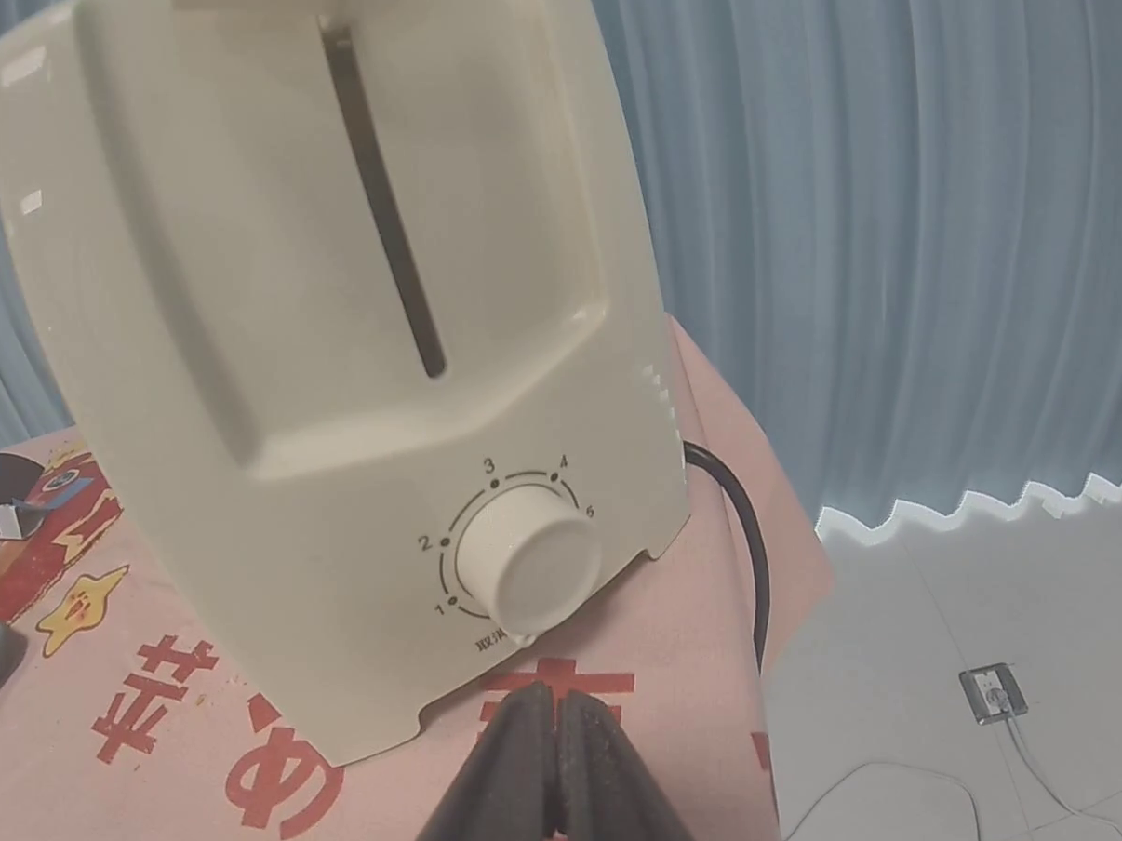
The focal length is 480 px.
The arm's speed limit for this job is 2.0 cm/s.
Operator: Tell me the width of the round dial at <539, 559> in the real world. Report lengths in cm. A rough figure will do.
Robot: Roughly 3cm.
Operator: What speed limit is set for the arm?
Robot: The arm's speed limit is 2.0 cm/s.
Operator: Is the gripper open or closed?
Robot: The gripper looks closed, with its fingertips together.
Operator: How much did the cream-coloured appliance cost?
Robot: I can't tell its price from a photo.
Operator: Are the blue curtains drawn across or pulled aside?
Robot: Drawn across
